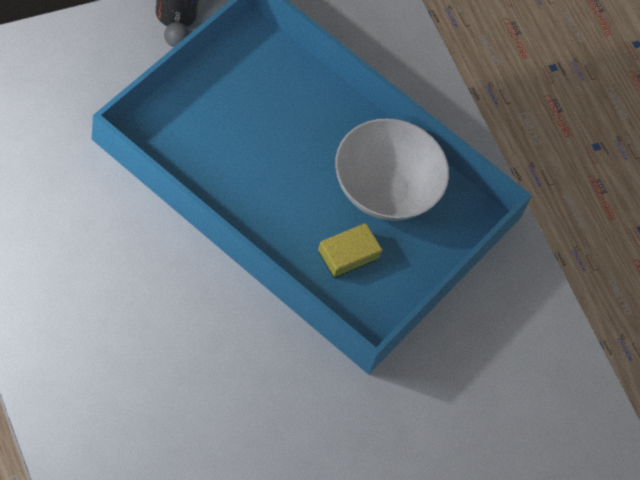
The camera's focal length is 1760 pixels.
> What's the camera depth reading for the ball near column 175, row 33 (m)? A rough figure will do.
3.0 metres
> From the viewpoint of this shot, is the sponge near column 349, row 250 under 7 metres away?
yep
> From the camera, how far is the spot at pixel column 251, row 247 (m)? A rough figure will do.
2.7 metres
> Estimate how far from the lens the bowl near column 391, row 169 is. Give it in m. A rough figure will do.
2.9 metres
